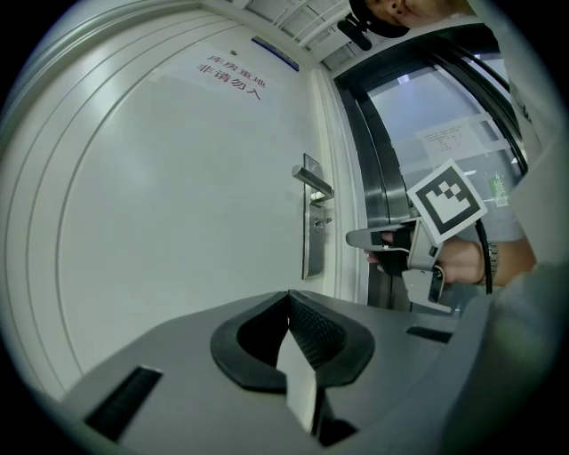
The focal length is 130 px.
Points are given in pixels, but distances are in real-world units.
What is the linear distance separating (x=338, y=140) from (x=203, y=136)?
1.461ft

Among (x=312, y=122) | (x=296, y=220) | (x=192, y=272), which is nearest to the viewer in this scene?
(x=192, y=272)

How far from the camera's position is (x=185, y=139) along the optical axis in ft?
0.540

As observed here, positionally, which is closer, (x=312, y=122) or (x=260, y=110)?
(x=260, y=110)

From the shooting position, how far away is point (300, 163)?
333mm

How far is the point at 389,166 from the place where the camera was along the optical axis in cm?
57.1

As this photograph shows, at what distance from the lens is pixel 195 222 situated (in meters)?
0.171

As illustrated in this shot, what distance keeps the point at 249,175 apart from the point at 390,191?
2.259 feet

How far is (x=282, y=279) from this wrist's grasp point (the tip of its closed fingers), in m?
0.153

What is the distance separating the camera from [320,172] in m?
0.374

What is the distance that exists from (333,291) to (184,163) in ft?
1.333

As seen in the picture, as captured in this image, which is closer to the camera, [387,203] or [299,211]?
[299,211]

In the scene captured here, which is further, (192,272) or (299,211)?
(299,211)

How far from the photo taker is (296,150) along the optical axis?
12.94 inches

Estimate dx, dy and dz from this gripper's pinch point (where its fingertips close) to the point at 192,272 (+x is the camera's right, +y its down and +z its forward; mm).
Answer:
(-135, 10, 50)

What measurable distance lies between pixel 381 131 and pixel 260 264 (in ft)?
3.213

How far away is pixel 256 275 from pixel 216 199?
14.2 cm

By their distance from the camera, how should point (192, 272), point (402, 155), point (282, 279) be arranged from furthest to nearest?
1. point (402, 155)
2. point (282, 279)
3. point (192, 272)

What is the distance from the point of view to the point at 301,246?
29.7 centimetres

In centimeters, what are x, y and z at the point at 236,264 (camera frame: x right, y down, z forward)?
(-7.7, 6.0, 20.2)

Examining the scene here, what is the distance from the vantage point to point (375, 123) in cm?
63.3

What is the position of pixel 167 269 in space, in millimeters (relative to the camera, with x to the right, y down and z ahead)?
(-153, 57, 139)

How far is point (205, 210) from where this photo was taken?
18.2 centimetres

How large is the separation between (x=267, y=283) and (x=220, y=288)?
0.275 ft

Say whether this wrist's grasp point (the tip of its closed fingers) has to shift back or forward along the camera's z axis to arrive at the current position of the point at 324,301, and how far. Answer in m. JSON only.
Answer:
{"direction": "back", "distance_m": 0.026}

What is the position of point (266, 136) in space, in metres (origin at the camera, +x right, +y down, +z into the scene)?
(-0.041, -0.206, 0.271)

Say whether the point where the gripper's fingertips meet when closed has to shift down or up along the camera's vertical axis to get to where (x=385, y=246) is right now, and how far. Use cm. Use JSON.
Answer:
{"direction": "up", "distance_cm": 2.7}
